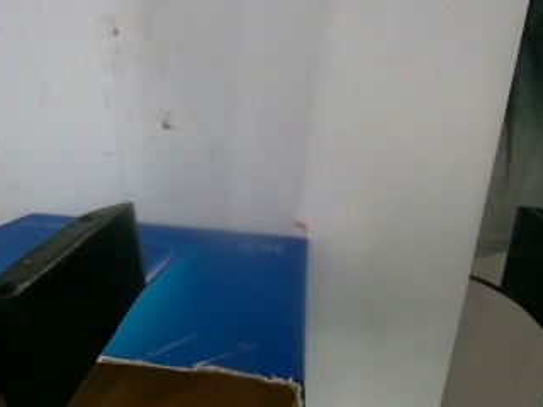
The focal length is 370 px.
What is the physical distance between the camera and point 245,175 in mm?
302

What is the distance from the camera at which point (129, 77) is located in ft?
0.946

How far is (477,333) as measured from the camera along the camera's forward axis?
0.996 metres

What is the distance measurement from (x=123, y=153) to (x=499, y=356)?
1152 millimetres

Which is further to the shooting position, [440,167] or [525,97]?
[525,97]

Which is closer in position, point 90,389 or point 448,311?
point 90,389

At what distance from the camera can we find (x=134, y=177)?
1.024 ft

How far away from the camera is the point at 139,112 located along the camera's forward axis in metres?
0.296

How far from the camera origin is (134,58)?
0.931ft

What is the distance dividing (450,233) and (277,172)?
0.498 feet

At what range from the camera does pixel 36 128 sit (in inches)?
12.14

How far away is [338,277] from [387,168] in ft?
0.338

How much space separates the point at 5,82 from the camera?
0.982 feet

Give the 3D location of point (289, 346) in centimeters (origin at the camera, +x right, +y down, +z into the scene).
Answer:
(0.9, 7.0, 17.9)

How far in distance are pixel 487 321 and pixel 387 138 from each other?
3.077 feet

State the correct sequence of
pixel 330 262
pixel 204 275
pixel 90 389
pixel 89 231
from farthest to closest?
pixel 330 262
pixel 90 389
pixel 204 275
pixel 89 231

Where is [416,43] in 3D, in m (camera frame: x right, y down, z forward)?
(0.104, -0.115, 0.260)

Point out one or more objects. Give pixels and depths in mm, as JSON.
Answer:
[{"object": "box", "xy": [214, 297], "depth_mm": 217}]
